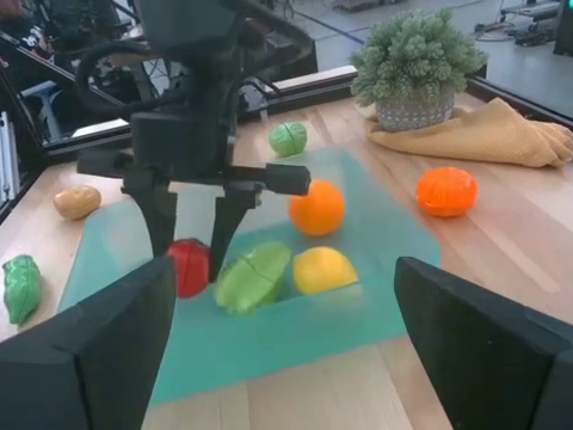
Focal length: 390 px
- the spot at pixel (198,173) z-depth: 28 cm.
- true distance the spot at pixel (180,98) to the spot at pixel (336,128): 35 cm.
- 3D distance between the spot at pixel (136,122) and the spot at pixel (130,306): 21 cm.
- larger camera distance the spot at pixel (130,306) or the spot at pixel (180,98): The spot at pixel (180,98).
- the spot at pixel (438,216) z-depth: 38 cm.
- camera-to-spot at pixel (136,122) distance: 25 cm.
